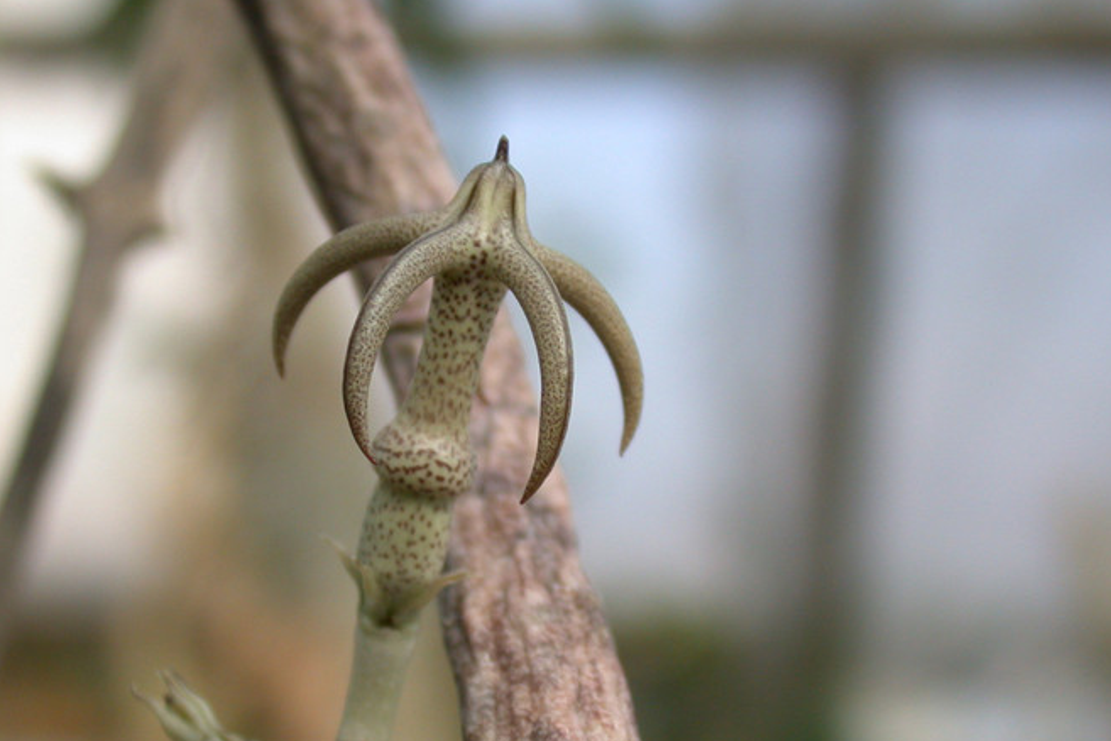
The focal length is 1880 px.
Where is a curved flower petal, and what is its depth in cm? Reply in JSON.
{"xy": [548, 352], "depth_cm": 9.3}
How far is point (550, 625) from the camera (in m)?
0.110
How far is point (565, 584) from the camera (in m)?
0.113
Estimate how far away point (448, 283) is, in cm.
9.8
